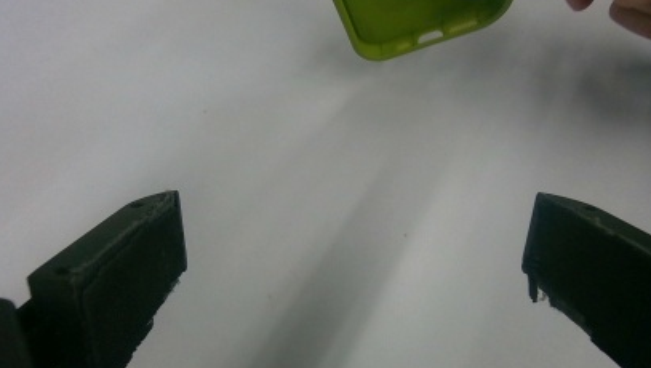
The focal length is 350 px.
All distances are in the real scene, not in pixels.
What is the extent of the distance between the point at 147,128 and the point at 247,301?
0.10 meters

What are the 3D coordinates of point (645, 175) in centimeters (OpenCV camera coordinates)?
(20.0, -0.6, 21.7)

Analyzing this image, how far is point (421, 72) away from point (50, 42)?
222mm

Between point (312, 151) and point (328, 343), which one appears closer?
point (328, 343)

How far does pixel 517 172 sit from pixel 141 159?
209mm

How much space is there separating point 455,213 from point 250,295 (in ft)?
0.38

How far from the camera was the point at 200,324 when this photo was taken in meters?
0.15

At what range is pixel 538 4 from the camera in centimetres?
26.7

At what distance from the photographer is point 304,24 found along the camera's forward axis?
0.23 meters

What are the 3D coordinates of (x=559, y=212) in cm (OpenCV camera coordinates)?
(5.3, 0.6, 7.8)

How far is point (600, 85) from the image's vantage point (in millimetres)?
243

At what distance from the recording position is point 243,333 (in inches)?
5.99

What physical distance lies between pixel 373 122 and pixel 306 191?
0.06 m

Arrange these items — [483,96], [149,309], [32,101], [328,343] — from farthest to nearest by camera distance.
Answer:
[483,96] > [32,101] > [328,343] > [149,309]

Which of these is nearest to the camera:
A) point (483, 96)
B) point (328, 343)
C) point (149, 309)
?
point (149, 309)

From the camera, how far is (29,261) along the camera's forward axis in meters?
0.15

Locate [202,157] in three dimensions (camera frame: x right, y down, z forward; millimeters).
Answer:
(-64, -14, 181)

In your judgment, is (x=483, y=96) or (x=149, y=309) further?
(x=483, y=96)

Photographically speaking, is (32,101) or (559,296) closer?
(559,296)

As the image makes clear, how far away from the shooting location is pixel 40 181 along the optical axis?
0.541 ft

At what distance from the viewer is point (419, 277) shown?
0.17 m

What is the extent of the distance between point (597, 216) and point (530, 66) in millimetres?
207

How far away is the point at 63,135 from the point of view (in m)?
0.18
